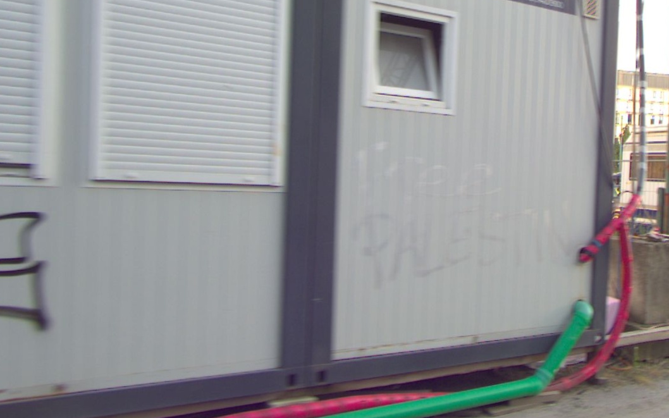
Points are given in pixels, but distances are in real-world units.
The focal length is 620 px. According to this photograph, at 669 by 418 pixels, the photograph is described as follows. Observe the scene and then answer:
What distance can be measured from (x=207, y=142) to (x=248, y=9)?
725 mm

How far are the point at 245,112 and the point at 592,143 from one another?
2601 mm

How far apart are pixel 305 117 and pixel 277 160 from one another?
295mm

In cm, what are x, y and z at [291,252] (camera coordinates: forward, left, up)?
(357, 23, -23)

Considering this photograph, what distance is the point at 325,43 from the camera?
11.9 ft

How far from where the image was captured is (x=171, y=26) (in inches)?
130

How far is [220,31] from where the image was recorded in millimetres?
3391

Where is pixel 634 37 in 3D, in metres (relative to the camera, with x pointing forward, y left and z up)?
(5.17, -2.66, 1.47)

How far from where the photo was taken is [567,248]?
4448 millimetres

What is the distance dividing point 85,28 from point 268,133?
3.22ft

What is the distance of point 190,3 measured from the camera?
3331mm

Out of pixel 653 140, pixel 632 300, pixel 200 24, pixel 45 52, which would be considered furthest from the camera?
pixel 653 140

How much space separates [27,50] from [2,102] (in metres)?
0.25

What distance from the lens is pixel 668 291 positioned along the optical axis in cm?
526

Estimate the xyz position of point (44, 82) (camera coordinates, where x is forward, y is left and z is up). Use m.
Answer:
(3.14, 1.33, 0.57)

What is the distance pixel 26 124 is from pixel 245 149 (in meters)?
1.00

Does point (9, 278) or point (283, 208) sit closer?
point (9, 278)

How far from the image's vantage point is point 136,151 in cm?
329

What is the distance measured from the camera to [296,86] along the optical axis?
11.7 ft

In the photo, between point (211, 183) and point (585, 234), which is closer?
point (211, 183)

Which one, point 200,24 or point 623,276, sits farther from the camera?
point 623,276

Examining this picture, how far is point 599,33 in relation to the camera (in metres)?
4.58

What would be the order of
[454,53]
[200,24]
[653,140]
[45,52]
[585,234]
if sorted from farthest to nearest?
[653,140]
[585,234]
[454,53]
[200,24]
[45,52]
